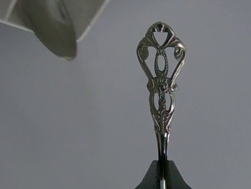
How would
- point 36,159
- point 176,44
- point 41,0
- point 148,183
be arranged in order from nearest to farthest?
point 148,183 → point 176,44 → point 41,0 → point 36,159

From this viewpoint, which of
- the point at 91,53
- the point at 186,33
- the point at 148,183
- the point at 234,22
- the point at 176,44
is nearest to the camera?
the point at 148,183

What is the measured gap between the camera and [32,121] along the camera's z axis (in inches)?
13.08

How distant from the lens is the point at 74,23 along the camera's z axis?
211 mm

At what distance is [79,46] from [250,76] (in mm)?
283

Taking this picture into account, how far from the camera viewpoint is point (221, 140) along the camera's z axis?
37.8 cm

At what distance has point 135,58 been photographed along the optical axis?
1.304 feet

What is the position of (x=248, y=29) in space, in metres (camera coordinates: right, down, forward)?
(0.226, -0.121, 0.475)

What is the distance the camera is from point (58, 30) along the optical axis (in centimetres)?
20.4

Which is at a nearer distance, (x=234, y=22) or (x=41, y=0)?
(x=41, y=0)

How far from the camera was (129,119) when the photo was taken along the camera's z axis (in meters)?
0.360

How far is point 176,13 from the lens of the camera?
44.8 cm

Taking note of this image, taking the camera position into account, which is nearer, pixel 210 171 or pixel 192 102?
pixel 210 171

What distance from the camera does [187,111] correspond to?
15.11 inches

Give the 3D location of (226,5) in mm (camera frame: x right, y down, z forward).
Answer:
(186, -163, 484)

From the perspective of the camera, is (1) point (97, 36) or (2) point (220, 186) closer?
(2) point (220, 186)

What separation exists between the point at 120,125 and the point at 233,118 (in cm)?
18.2

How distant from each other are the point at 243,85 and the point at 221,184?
17.3cm

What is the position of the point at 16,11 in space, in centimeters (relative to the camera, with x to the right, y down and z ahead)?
(-6.9, -5.2, 18.8)

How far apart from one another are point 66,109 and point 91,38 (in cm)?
11.1

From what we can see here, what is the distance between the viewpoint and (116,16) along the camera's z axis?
1.368 ft

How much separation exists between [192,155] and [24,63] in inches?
9.81

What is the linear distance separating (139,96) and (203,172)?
140mm
